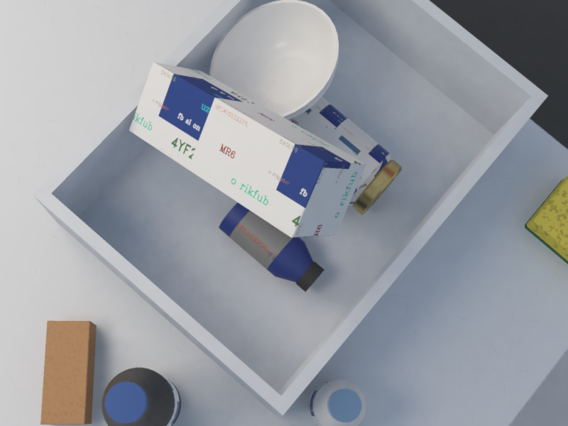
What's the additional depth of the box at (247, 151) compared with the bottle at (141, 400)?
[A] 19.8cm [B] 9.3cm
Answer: [B] 9.3cm
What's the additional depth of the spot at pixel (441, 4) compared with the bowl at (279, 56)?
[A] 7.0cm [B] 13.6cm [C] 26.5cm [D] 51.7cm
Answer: [D] 51.7cm
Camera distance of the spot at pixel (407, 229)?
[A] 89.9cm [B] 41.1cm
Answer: [A] 89.9cm
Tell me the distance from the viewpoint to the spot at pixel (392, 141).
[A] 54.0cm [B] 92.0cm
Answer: [B] 92.0cm
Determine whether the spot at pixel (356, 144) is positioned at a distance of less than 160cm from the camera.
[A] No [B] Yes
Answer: [B] Yes
